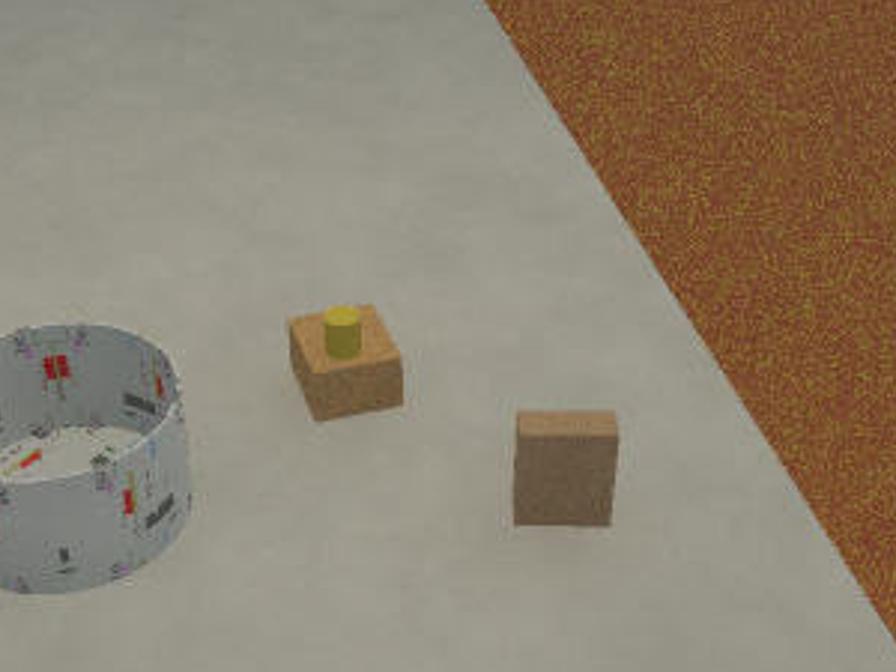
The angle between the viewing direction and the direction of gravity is 55 deg.
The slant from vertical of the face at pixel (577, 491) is 0 deg.
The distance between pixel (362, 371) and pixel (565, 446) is 0.150m.
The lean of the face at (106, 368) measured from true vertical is 0 deg.
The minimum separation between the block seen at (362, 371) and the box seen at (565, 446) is 0.106m.
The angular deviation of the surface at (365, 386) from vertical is 0 deg.
